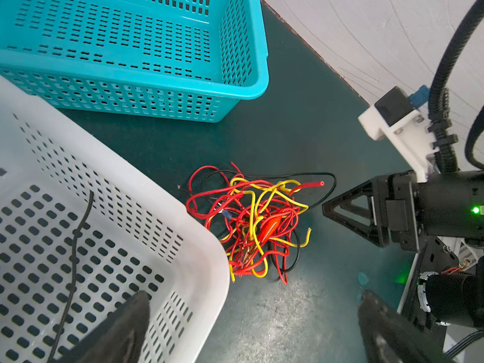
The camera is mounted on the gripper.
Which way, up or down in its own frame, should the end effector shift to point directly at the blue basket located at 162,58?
Shift up.
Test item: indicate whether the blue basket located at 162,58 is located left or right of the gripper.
Going by the photo, left.
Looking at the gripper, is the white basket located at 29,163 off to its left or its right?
Left for the white basket located at 29,163.
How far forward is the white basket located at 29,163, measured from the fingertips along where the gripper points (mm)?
139 millimeters ahead.
